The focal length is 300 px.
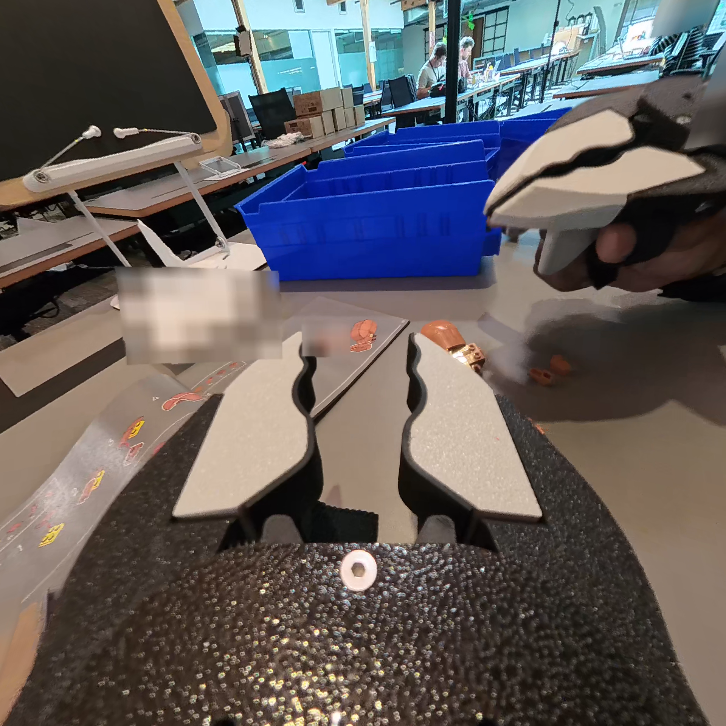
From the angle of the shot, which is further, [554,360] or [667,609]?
[554,360]

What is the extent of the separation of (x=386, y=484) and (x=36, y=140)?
521 mm

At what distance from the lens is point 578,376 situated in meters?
0.228

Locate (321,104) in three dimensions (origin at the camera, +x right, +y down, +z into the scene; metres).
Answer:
(-0.320, -1.999, 2.352)

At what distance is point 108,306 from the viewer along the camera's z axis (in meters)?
0.444

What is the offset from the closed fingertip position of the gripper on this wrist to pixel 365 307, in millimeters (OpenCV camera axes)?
(3, -51, 199)

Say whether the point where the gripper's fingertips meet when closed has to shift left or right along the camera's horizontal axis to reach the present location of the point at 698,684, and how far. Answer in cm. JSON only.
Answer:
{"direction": "right", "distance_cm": 12.7}

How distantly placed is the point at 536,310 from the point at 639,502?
0.182m

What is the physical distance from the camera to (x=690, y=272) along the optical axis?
0.192 m

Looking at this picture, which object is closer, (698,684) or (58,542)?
(698,684)

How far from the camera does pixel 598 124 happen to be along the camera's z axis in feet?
0.527

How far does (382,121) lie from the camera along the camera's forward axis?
2.649 meters

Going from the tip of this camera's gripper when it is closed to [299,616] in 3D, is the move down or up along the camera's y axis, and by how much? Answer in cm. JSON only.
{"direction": "down", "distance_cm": 4.7}

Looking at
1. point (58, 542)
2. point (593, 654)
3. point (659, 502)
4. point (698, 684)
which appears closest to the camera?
point (593, 654)

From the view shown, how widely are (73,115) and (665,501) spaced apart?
64.6cm

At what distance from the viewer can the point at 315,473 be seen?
76 mm

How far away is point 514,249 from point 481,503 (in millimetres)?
407

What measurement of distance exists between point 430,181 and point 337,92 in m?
2.750

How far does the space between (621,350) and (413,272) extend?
21.6cm

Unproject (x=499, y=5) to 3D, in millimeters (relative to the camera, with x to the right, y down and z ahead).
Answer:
(2187, -5741, 4886)

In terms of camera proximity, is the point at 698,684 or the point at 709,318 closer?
the point at 698,684

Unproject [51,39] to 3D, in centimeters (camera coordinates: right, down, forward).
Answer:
(-34.5, -35.8, 33.7)

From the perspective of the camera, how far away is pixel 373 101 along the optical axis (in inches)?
173.87

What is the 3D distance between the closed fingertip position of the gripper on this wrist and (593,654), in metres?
0.118

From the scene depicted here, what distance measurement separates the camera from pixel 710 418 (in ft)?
0.619

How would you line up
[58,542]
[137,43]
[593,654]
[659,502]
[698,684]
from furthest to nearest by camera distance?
[137,43] > [58,542] > [659,502] > [698,684] > [593,654]

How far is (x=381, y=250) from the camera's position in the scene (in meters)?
0.353
